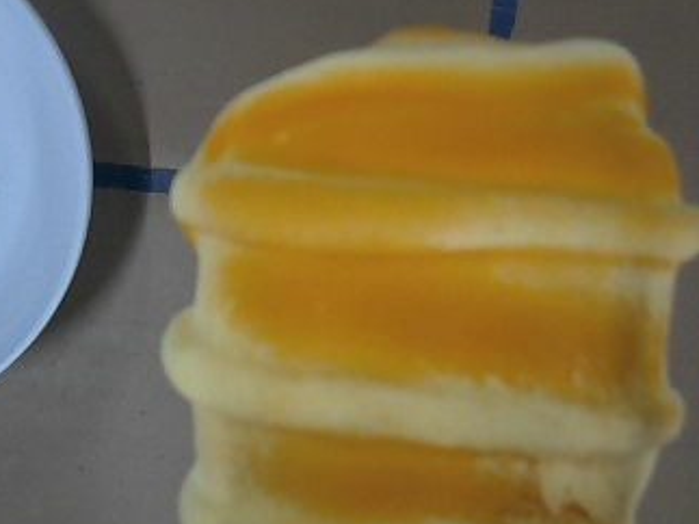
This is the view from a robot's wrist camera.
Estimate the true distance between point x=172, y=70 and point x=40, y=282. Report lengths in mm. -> 98 millimetres
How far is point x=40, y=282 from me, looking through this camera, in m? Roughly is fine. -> 0.39 metres
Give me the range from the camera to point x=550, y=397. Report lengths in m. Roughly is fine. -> 0.11 metres
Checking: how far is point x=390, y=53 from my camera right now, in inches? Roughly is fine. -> 5 inches
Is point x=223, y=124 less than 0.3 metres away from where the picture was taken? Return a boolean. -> true
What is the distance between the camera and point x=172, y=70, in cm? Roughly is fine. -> 39 centimetres
